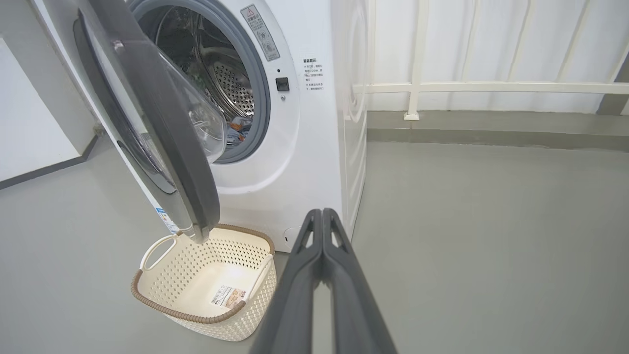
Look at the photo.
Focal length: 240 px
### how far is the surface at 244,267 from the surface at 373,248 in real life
0.334 m.

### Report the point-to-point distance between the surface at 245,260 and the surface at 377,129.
0.817 m.

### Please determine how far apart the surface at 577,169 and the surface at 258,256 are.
1.113 m.

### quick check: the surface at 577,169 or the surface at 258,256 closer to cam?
The surface at 258,256.

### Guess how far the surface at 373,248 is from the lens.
0.633 m.

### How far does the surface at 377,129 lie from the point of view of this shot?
1.122 m.

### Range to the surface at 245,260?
0.607 m.

